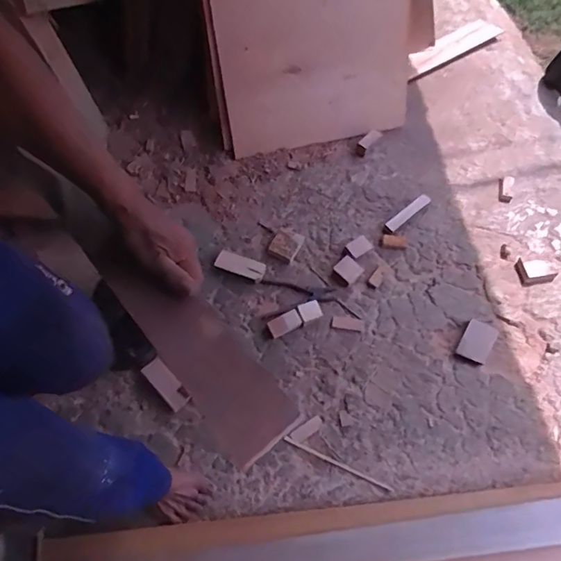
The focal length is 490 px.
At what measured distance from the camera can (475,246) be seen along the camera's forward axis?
132.2cm

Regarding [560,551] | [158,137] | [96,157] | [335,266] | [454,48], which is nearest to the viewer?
[96,157]

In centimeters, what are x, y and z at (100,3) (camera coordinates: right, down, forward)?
(-48.4, -74.4, 131.2)

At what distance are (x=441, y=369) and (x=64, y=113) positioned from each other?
0.991 metres

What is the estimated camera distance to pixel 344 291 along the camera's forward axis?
126.6 cm

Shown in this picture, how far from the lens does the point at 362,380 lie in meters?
1.161

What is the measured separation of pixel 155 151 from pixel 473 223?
930mm

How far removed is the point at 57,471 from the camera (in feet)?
2.096

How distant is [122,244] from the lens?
0.571m

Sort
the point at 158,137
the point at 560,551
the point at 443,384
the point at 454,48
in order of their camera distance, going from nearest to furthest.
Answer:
the point at 560,551, the point at 443,384, the point at 158,137, the point at 454,48

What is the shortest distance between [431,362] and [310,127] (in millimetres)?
741

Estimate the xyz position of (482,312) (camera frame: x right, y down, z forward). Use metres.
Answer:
(0.511, 0.082, 1.238)

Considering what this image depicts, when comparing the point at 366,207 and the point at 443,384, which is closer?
the point at 443,384

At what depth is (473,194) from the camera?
4.560 ft

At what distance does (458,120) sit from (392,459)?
3.434 feet

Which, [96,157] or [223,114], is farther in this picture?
[223,114]

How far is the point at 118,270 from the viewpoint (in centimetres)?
56.9

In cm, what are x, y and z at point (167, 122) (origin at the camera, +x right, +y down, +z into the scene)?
(-33.6, -47.1, 145.7)

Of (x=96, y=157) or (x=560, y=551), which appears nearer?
(x=96, y=157)

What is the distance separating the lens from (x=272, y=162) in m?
1.436

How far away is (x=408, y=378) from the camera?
3.816 feet

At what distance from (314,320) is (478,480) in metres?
0.505

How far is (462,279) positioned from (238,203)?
0.643 metres
